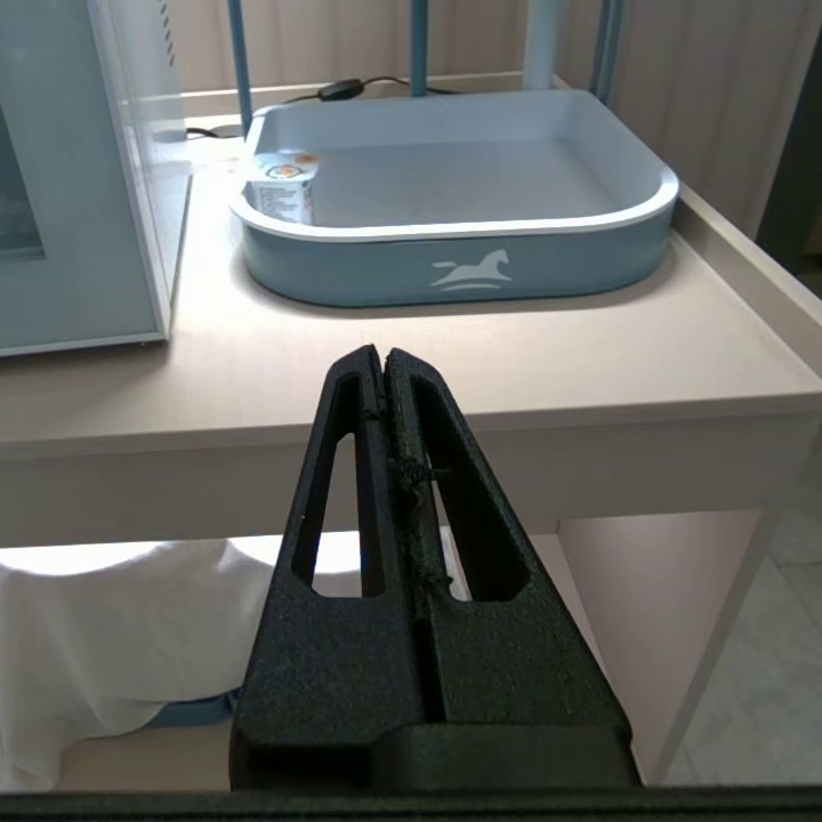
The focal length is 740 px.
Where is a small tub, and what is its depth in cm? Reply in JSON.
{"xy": [493, 195], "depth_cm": 69.3}
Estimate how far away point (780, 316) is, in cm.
47.3
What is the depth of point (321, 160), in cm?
77.3
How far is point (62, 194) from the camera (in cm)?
43.2
